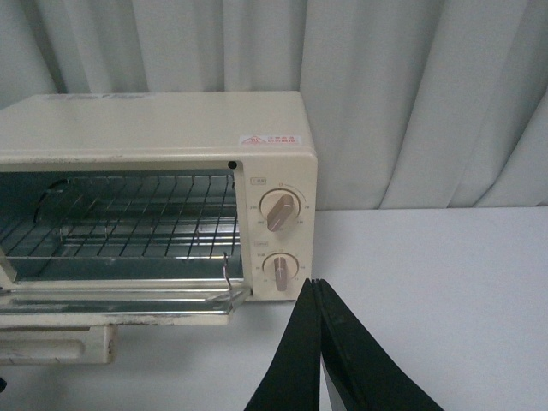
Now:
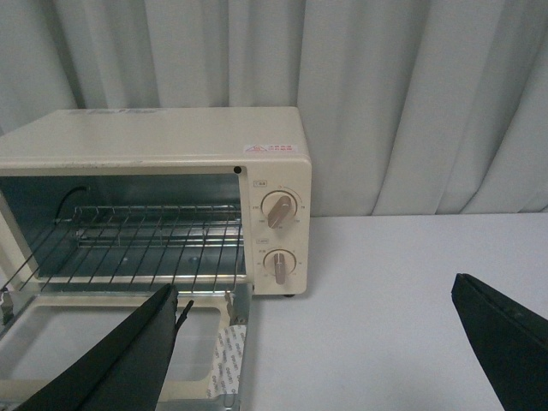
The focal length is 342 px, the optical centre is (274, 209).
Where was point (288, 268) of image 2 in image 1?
[290, 273]
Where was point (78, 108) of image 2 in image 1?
[57, 92]
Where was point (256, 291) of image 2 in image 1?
[255, 296]
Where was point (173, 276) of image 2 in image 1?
[163, 281]
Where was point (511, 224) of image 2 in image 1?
[529, 219]
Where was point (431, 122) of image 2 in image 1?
[448, 109]
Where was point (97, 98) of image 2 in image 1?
[78, 81]
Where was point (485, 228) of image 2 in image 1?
[500, 223]
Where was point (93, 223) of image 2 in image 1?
[79, 219]
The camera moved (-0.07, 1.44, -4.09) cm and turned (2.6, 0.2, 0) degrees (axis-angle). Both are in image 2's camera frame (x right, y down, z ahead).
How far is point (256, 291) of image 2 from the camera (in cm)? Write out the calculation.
In image 1: (255, 296)
Lens distortion: small
Without the rotation = (255, 296) rotated by (-2.6, -0.2, 0) degrees = (254, 313)
Parallax in y = 313 - 291 = 22 px
Pixels from centre = 313 - 209 = 104 px
Depth = (focal length * move down - pixels from centre * move ahead) / parallax = (342 * 1.44 - 104 * (-4.09)) / 22 = (492.48 - (-425.36)) / 22 = 917.84 / 22 = 41.7 cm
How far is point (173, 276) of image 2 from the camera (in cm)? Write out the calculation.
In image 1: (163, 281)
Lens distortion: small
Without the rotation = (163, 281) rotated by (-2.6, -0.2, 0) degrees = (160, 297)
Parallax in y = 297 - 276 = 21 px
Pixels from centre = 297 - 209 = 88 px
Depth = (focal length * move down - pixels from centre * move ahead) / parallax = (342 * 1.44 - 88 * (-4.09)) / 21 = (492.48 - (-359.92)) / 21 = 852.4 / 21 = 40.6 cm
